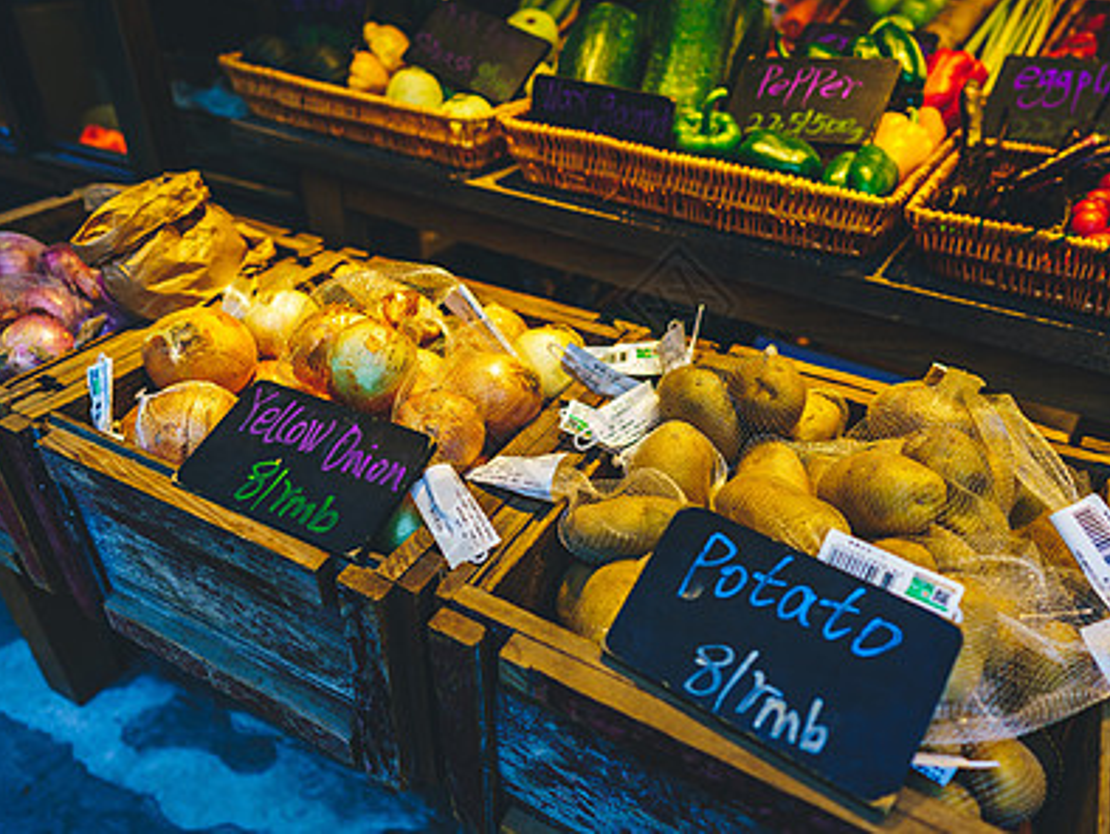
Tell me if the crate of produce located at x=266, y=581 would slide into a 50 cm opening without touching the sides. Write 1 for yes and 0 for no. 1
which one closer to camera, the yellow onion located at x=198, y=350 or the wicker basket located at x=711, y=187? the yellow onion
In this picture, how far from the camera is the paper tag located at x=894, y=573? 57.7 cm
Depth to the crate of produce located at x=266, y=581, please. 67.2 cm
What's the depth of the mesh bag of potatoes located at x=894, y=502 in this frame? 63.6 cm
